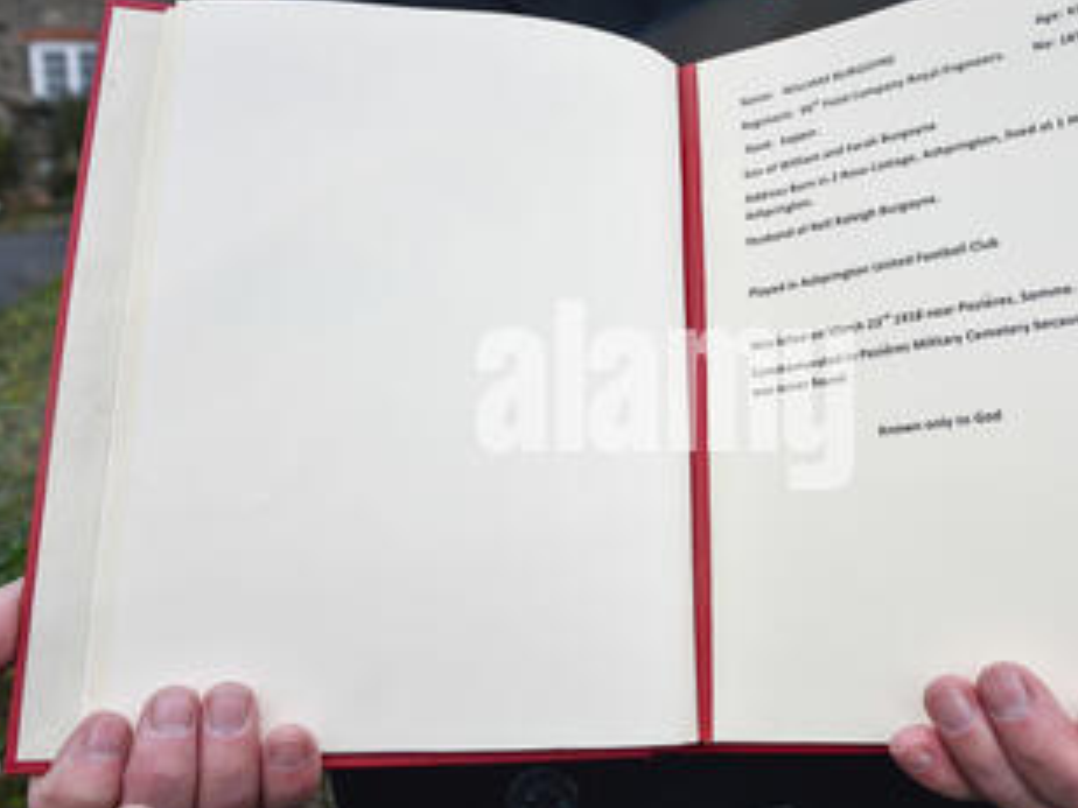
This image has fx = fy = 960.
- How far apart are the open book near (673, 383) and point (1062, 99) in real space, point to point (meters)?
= 0.164
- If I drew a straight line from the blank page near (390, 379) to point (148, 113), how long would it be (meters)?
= 0.128
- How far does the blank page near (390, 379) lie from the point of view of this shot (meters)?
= 0.335
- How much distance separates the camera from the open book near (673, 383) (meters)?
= 0.353
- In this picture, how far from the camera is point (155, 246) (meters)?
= 0.333
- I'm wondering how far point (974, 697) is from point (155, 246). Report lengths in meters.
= 0.315
